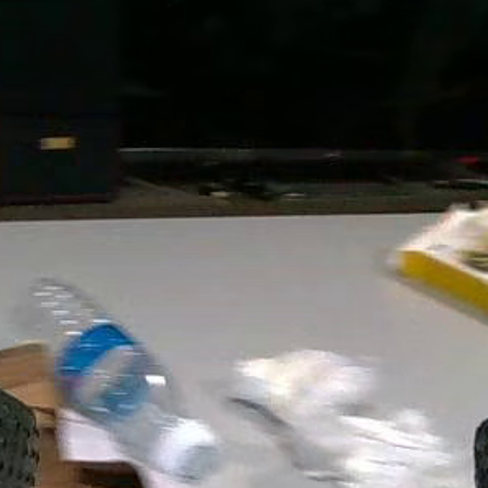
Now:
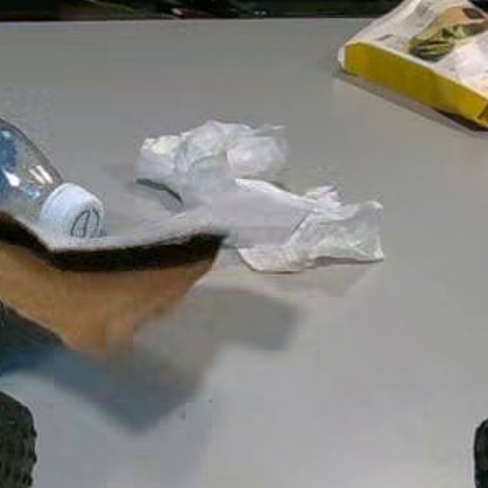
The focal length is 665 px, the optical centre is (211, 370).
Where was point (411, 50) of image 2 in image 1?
[465, 260]
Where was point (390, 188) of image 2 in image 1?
[470, 406]
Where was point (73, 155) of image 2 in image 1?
[167, 370]
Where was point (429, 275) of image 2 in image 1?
out of view
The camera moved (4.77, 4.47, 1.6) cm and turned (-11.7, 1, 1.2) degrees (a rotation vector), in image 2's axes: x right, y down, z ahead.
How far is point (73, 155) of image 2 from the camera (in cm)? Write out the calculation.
In image 1: (167, 370)
Lens distortion: small
With the camera's turn undone = (167, 370) rotated by (11.7, -1, -1.2) degrees = (153, 233)
Parallax in x = 153 - 73 = 80 px
Pixels from centre = 153 - 211 = -58 px
Depth = (focal length · move right - pixels from centre · move ahead) / parallax = (665 · 4.77 - (-58) · 1.6) / 80 = (3172.05 - (-92.8)) / 80 = 3264.85 / 80 = 40.8 cm
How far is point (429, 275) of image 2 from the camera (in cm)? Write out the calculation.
In image 1: out of view, so can't triangulate
Estimated depth ≈ 32.0 cm
